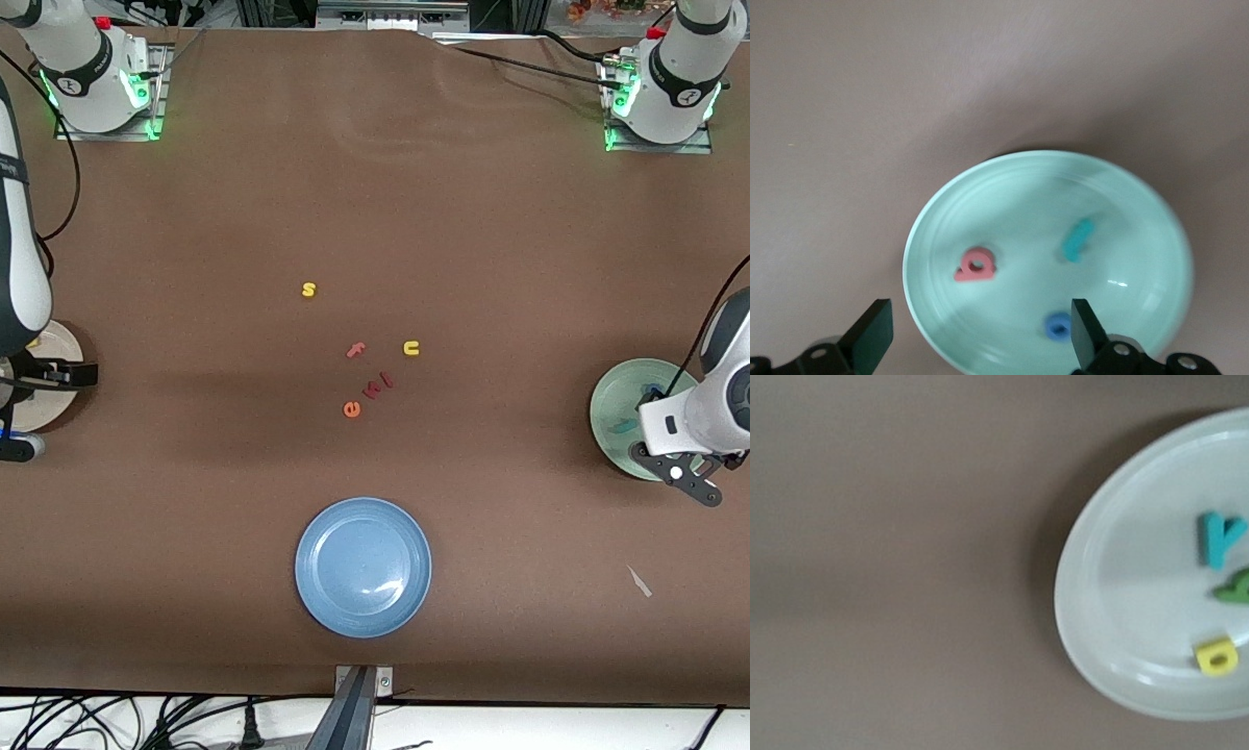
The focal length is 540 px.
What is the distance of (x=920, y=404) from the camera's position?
281 millimetres

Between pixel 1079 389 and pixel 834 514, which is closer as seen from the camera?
pixel 1079 389

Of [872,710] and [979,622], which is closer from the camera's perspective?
[979,622]

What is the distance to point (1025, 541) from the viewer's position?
0.318 m

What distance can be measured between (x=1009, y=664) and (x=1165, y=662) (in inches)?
4.03

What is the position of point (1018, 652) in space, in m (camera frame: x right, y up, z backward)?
(0.012, -0.060, -0.355)

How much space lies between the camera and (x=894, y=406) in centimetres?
28.1

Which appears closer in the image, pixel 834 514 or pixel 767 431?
pixel 767 431

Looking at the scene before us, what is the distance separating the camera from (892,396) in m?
0.279

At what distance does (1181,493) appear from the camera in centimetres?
30.1

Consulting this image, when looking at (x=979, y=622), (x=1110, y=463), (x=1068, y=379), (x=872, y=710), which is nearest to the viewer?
(x=1068, y=379)

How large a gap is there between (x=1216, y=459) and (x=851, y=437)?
0.193 meters

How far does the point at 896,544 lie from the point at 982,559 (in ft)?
0.167

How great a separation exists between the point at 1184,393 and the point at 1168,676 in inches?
6.99

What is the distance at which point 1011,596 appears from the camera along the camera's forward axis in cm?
33.5

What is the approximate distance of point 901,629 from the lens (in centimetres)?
34.4

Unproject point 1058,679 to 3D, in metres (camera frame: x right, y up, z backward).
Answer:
(0.040, -0.080, -0.366)

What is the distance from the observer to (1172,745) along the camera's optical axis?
15.58 inches

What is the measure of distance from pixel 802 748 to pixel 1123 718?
0.239m

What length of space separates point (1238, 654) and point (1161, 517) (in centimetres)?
11.5

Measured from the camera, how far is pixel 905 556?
12.64 inches

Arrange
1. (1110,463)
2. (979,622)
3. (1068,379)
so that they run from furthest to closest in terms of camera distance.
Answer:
(979,622), (1110,463), (1068,379)

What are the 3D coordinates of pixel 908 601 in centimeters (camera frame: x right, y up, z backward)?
(-5.7, -2.5, -33.5)
